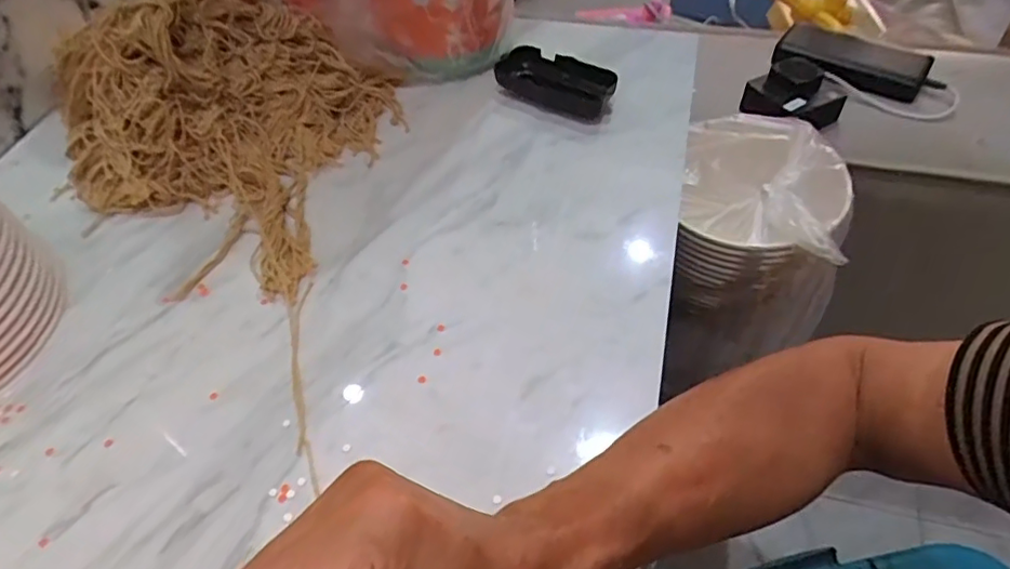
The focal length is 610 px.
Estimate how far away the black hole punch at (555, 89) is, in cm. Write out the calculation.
Endpoints: (495, 63), (609, 102)
Actual span ≈ 11.1 cm
Span in pixels = sqrt((609 - 495)^2 + (102 - 63)^2) = 120 px
Depth = focal length * actual span / span in pixels = 610 * 11.1 / 120 = 56.4 cm
